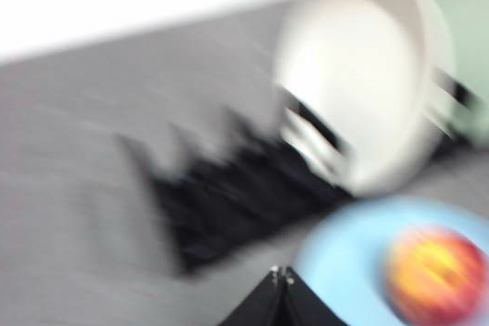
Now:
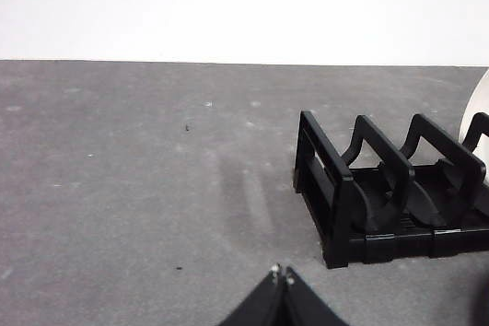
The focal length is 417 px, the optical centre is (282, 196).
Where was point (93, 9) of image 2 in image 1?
out of view
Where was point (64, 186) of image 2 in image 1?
out of view
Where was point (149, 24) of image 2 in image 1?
out of view
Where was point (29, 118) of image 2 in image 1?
out of view
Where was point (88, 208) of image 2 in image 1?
out of view
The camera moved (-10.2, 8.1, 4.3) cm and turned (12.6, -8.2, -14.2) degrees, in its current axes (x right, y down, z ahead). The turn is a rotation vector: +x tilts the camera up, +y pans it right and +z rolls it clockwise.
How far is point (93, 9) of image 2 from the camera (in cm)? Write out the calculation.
Same point in image 1: out of view, so can't triangulate
Estimated depth ~ 66.2 cm
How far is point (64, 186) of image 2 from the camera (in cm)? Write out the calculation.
Same point in image 1: out of view, so can't triangulate
Estimated depth ~ 37.4 cm
